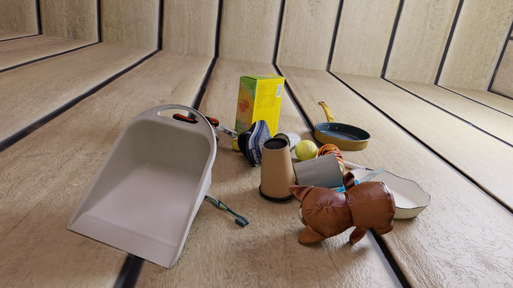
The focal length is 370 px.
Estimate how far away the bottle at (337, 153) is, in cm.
103.1
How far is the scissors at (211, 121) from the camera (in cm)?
112.4
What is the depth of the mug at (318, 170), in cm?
90.7
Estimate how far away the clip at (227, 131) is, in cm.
106.1
